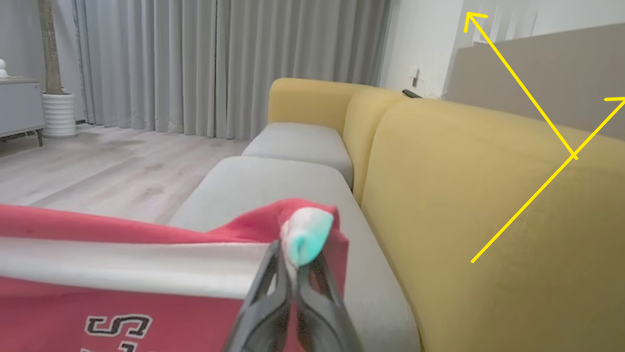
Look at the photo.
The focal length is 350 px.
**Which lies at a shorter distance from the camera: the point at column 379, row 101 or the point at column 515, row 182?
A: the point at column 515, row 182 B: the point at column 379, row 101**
A: the point at column 515, row 182

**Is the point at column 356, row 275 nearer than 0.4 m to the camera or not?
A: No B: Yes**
A: No

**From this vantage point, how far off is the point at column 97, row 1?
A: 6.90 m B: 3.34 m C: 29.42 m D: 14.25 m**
B: 3.34 m

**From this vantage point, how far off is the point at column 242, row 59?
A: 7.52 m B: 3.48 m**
B: 3.48 m

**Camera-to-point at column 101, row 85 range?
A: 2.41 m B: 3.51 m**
B: 3.51 m

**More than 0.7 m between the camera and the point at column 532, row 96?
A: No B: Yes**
B: Yes

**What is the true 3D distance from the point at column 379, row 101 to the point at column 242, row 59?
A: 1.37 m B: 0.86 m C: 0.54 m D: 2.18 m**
D: 2.18 m

